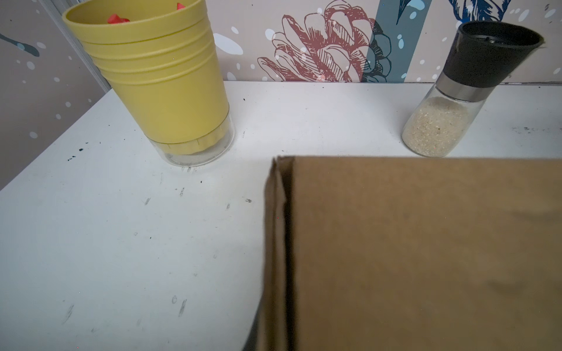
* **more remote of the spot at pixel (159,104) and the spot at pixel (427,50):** The spot at pixel (427,50)
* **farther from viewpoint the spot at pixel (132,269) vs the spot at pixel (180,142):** The spot at pixel (180,142)
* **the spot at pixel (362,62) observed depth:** 39.9 cm
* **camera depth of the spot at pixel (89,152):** 29.1 cm
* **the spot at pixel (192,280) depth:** 18.3 cm
